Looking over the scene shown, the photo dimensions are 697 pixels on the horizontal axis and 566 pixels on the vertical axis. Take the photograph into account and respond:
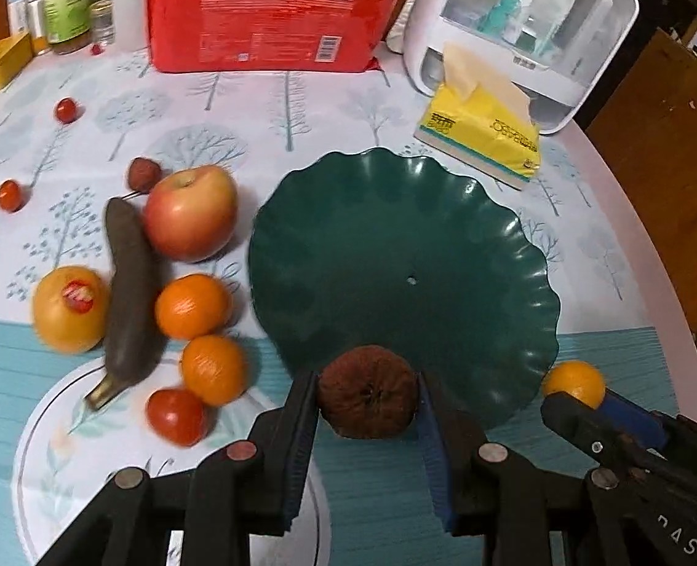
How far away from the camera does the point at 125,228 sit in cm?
22.1

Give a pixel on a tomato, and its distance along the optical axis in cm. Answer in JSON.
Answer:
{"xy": [177, 416], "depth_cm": 17.6}

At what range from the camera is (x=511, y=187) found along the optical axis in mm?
388

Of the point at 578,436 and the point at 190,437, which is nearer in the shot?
the point at 578,436

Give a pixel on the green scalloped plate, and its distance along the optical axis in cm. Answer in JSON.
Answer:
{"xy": [339, 214], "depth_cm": 29.8}

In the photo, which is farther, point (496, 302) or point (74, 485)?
point (496, 302)

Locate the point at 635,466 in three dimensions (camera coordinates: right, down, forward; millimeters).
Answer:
(104, 67, 96)

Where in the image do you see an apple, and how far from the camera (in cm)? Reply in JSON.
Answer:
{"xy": [191, 214], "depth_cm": 21.4}

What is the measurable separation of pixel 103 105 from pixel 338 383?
41.2 cm

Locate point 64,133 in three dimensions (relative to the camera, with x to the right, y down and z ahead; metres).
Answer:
(-0.297, -0.155, 0.289)

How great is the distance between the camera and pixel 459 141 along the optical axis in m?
0.370

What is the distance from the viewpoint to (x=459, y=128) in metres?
0.358

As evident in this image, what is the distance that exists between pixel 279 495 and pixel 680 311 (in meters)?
0.563

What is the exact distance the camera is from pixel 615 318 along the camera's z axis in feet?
1.073

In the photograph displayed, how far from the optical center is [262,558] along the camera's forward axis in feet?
0.550

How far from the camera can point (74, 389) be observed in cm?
18.7

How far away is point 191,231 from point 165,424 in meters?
0.115

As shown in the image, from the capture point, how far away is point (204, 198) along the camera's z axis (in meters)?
0.216

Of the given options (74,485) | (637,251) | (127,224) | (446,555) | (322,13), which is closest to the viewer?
(74,485)

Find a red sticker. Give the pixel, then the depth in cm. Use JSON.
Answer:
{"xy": [79, 294], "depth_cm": 17.5}

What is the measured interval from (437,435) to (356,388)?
1.20 inches
